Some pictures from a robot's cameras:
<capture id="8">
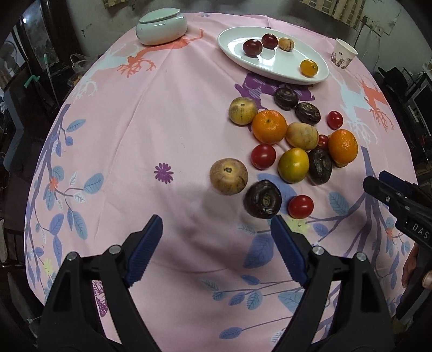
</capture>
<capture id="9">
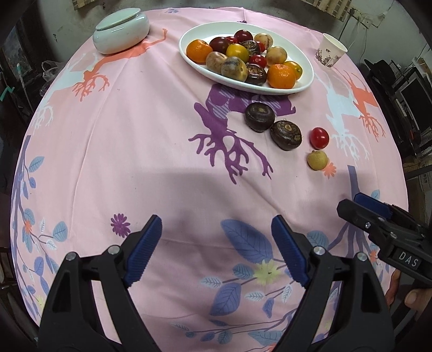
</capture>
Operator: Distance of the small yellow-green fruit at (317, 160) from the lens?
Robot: 18.9 cm
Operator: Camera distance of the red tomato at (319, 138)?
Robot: 20.0 cm
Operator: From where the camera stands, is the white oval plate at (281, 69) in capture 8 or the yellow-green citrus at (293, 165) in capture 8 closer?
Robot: the yellow-green citrus
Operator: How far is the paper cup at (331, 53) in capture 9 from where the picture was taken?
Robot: 24.2 cm
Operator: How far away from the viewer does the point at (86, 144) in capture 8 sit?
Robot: 20.3 cm
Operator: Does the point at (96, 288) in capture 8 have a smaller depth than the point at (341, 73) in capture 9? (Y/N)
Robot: Y
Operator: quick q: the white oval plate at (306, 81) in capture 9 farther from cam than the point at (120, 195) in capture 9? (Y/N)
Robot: Y
